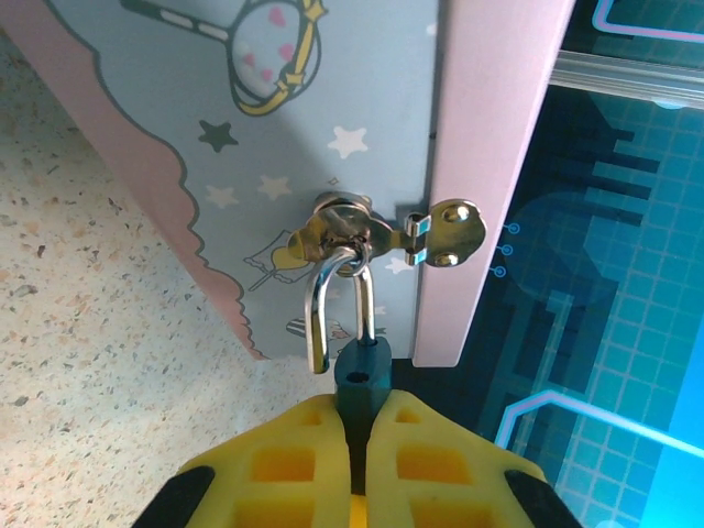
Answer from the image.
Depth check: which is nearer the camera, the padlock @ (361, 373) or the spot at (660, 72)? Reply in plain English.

The padlock @ (361, 373), by the look of it.

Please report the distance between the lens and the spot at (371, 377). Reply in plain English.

Maybe 7.9 cm.

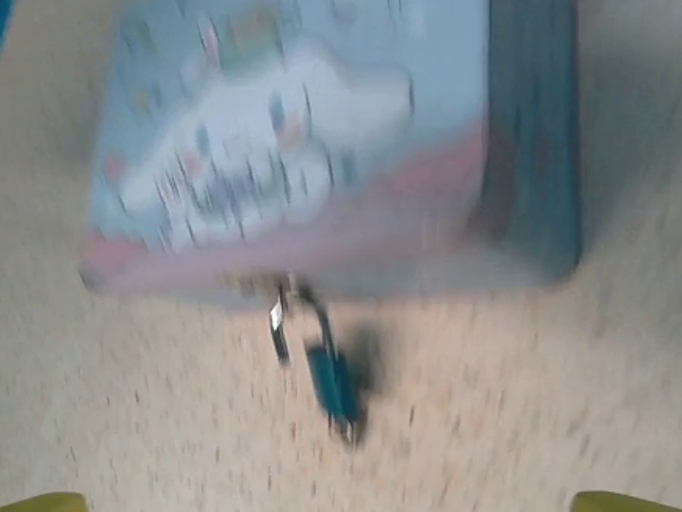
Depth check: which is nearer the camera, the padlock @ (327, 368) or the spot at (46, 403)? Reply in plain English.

The padlock @ (327, 368), by the look of it.

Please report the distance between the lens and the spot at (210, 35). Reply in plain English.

Maybe 21.6 cm.

